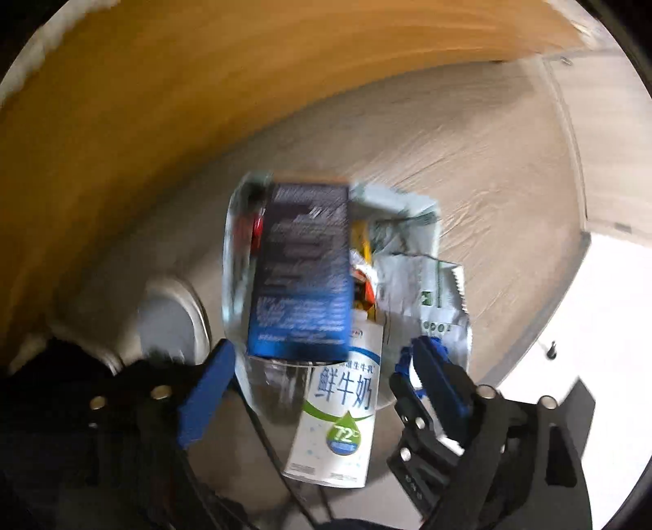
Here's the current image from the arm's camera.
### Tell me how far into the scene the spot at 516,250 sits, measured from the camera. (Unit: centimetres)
56.7 cm

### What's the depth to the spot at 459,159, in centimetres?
44.5 cm

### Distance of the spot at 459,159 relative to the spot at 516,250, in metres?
0.342 m

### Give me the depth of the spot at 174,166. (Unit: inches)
8.6 in

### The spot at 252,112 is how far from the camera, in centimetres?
20.7 cm

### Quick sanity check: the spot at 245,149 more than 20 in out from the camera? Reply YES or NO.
NO

